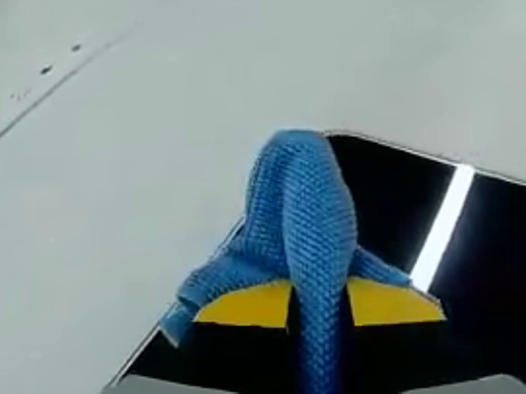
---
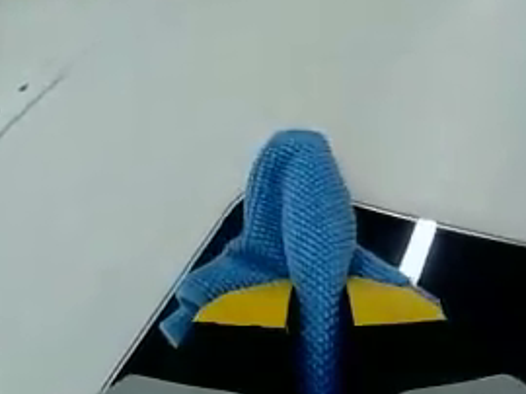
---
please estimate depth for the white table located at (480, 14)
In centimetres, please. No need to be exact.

It's roughly 22 centimeters from the lens.

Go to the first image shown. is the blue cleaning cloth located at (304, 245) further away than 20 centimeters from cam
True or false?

False.

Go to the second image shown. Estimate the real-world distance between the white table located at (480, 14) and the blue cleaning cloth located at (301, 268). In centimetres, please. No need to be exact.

The distance is about 22 centimeters.

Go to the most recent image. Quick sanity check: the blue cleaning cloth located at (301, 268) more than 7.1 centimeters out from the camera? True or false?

True.

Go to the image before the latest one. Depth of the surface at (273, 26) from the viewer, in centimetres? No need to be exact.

26 centimeters.

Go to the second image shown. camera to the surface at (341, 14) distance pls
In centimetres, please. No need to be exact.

I'd estimate 26 centimeters.

